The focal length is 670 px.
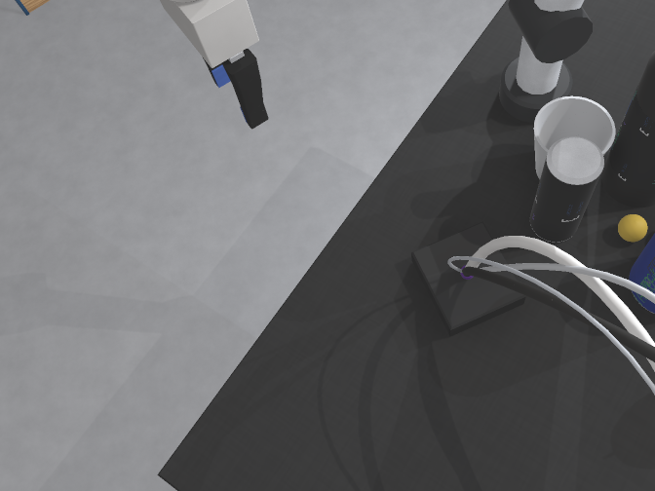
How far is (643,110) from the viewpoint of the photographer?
1.972ft

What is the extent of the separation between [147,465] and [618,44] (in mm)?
1240

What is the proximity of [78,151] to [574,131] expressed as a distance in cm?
148.7

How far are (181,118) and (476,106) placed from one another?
4.000 ft

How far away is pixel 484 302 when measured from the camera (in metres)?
0.68

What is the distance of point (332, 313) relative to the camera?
0.72 m

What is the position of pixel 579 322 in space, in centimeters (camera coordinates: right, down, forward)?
(26.2, 8.1, 67.9)

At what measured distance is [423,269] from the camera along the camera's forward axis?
2.304 ft

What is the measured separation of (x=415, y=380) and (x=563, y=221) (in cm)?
22.3

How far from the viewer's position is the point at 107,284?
5.513 ft

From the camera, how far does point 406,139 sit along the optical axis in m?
0.81

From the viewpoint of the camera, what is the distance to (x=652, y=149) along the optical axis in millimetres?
627

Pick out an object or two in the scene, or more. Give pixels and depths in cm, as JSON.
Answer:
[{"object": "ball", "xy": [633, 228], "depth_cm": 68.4}]

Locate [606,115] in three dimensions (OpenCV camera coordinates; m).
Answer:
(0.294, -0.137, 0.686)

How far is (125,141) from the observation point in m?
1.86
